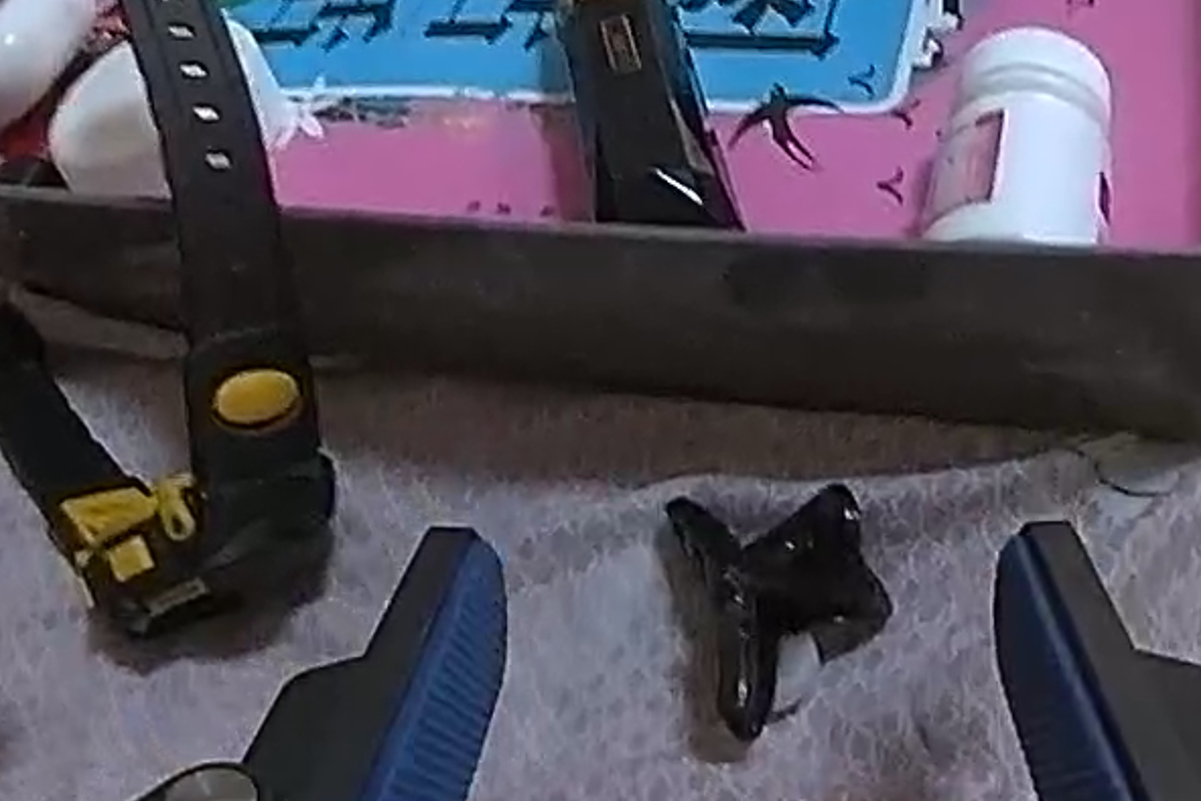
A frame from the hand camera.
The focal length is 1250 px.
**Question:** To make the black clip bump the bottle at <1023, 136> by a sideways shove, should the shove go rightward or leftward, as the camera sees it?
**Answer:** Rightward.

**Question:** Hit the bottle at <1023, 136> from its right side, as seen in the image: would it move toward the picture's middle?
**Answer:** Yes.

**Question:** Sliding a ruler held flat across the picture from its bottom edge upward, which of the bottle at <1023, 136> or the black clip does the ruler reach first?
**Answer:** The black clip.

